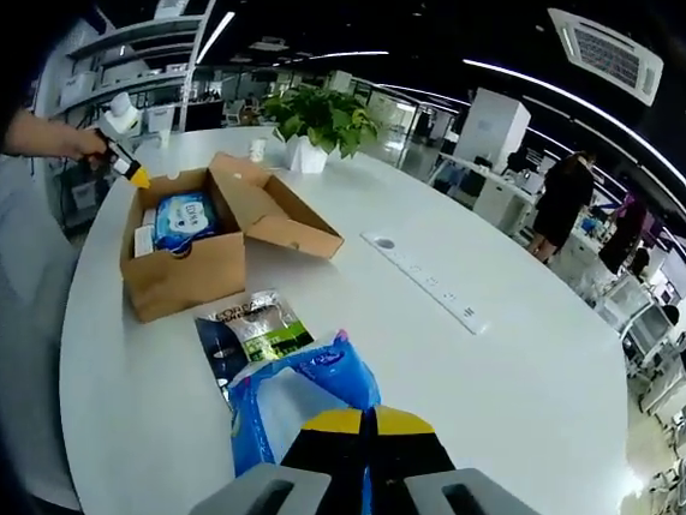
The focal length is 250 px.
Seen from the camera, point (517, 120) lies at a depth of 3.986 m.
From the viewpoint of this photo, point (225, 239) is 0.261 m away.
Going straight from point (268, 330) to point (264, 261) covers 0.139 m.
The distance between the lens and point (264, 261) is 0.381 m.
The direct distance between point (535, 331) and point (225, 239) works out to 0.540 m.
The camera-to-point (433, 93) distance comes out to 5.165 m.
